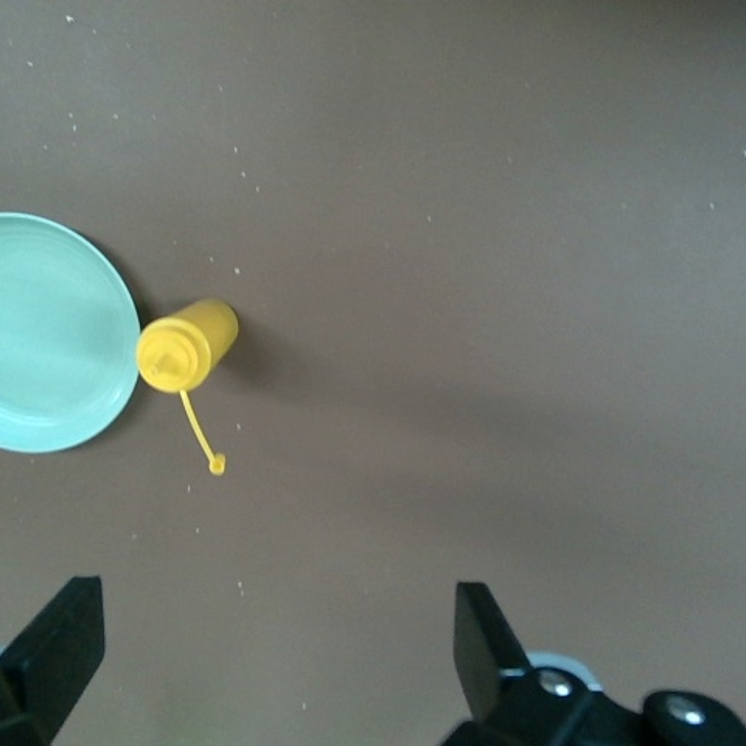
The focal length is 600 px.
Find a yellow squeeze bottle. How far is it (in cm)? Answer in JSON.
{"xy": [181, 345], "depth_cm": 36.1}
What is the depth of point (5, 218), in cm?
46.9
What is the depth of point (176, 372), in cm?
36.7
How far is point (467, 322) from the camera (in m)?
0.51
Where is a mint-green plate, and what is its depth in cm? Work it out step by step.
Location: (20, 327)
Edges: (19, 213), (19, 451)
Size in the image = 451 - 213 = 238 px
Physical size ~ 19.9 cm
Depth = focal length * physical size / size in the image = 600 * 19.9 / 238 = 50.2 cm
